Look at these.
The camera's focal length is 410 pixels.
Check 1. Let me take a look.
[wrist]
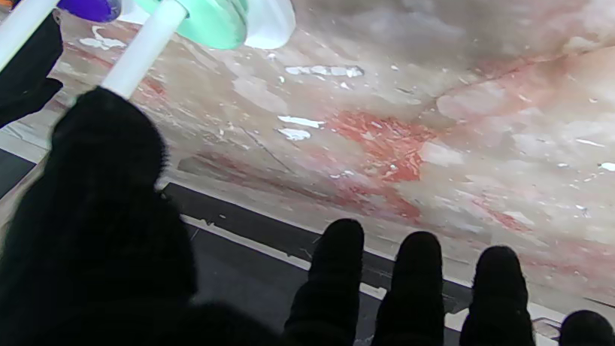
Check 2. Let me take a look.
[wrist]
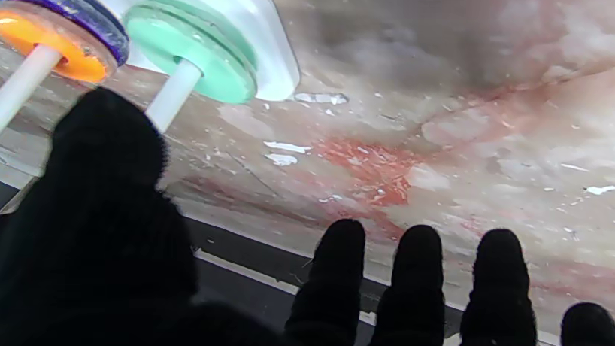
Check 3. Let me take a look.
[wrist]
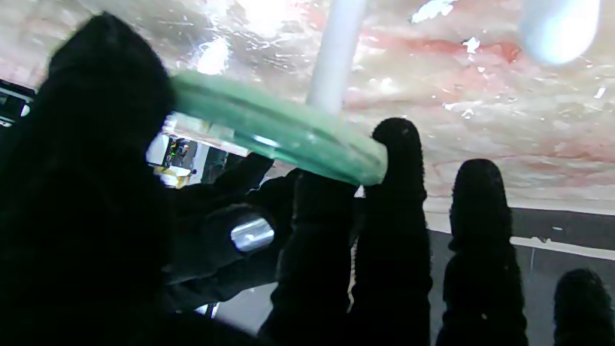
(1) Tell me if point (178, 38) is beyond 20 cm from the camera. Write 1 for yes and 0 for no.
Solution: 1
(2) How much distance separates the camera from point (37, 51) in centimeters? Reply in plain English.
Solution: Point (37, 51) sits about 46.1 cm away.
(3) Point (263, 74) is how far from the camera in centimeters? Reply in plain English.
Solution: Somewhere near 35.6 cm.
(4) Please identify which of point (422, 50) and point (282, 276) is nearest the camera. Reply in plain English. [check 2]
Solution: I'd say point (422, 50).
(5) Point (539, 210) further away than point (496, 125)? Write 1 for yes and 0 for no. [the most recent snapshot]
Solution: 1
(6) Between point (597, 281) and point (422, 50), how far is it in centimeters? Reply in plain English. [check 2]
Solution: Just about 27.3 cm.
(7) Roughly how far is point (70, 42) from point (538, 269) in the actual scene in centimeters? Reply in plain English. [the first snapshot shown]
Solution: It's about 47.8 cm.
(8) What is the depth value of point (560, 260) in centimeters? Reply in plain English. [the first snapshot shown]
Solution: I'd estimate 33.9 cm.
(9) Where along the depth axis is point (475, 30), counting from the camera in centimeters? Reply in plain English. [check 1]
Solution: I'd estimate 14.9 cm.
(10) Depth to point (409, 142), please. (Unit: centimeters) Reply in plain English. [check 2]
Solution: 22.3 cm or so.
